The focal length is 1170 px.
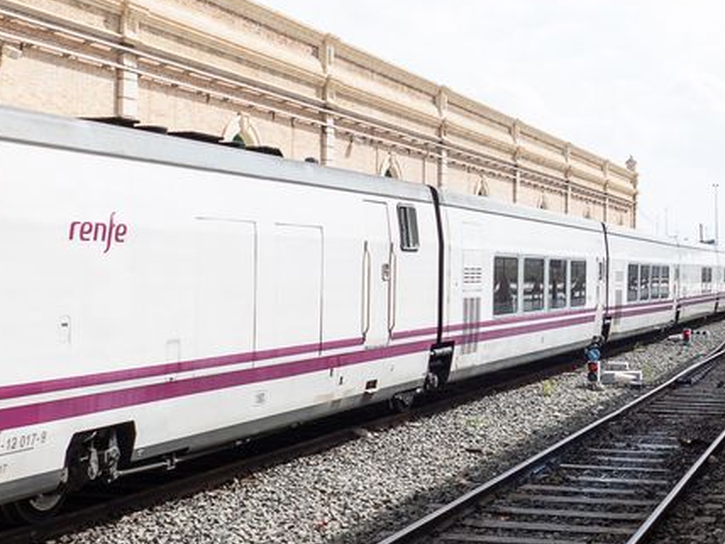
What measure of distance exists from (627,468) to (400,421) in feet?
11.9

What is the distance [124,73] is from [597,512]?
1504 centimetres

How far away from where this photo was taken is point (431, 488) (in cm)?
1044

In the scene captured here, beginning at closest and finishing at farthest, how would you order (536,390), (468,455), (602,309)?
1. (468,455)
2. (536,390)
3. (602,309)

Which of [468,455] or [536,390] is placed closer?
[468,455]

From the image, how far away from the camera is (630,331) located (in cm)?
2679

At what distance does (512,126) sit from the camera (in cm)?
4517

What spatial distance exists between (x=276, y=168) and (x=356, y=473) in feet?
9.50

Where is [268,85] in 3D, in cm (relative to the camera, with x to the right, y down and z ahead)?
(-207, -425, 2695)

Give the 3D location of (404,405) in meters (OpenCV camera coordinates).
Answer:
(0.56, 1.69, 14.97)

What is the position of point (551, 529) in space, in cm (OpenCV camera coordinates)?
(144, 194, 883)

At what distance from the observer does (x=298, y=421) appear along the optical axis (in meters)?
11.3

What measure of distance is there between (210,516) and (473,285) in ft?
24.1

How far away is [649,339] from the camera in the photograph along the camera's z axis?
31.7 metres

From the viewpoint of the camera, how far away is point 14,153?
7.58 meters

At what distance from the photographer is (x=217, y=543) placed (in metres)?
8.41

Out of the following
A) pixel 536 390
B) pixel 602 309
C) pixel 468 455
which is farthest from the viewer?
pixel 602 309

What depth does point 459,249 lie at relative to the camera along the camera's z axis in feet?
50.2

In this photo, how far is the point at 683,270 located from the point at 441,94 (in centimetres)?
1002

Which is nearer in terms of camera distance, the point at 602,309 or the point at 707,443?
the point at 707,443

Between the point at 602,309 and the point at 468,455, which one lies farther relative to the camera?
the point at 602,309

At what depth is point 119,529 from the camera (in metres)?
8.78

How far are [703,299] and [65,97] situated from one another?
23659mm
